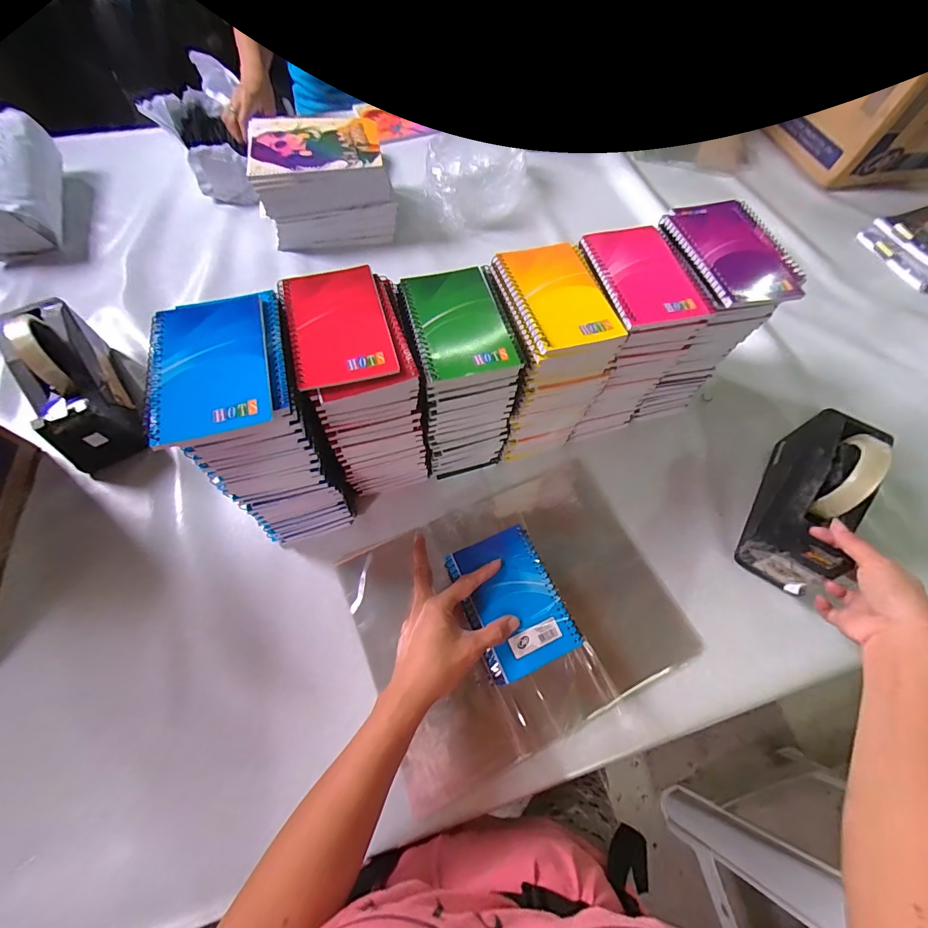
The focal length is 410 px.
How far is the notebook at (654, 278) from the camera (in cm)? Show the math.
Endpoints: (581, 239), (711, 313)
Real size ~ 14.9 cm
Apparent size = sqrt((711 - 581)**2 + (313 - 239)**2) = 150 px
Distance from the camera = focal length * real size / apparent size = 410 * 14.9 / 150 = 40.7 cm
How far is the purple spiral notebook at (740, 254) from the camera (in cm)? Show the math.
Endpoints: (661, 218), (802, 295)
Real size ~ 16.1 cm
Apparent size = sqrt((802 - 661)**2 + (295 - 218)**2) = 161 px
Distance from the camera = focal length * real size / apparent size = 410 * 16.1 / 161 = 41.0 cm
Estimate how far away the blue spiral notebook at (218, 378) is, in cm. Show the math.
Endpoints: (218, 299), (218, 436)
Real size ~ 10.5 cm
Apparent size = 436 - 299 = 137 px
Distance from the camera = focal length * real size / apparent size = 410 * 10.5 / 137 = 31.4 cm
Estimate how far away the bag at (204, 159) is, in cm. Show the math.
Endpoints: (166, 94), (253, 205)
Real size ~ 26.0 cm
Apparent size = sqrt((253 - 166)**2 + (205 - 94)**2) = 141 px
Distance from the camera = focal length * real size / apparent size = 410 * 26.0 / 141 = 75.6 cm
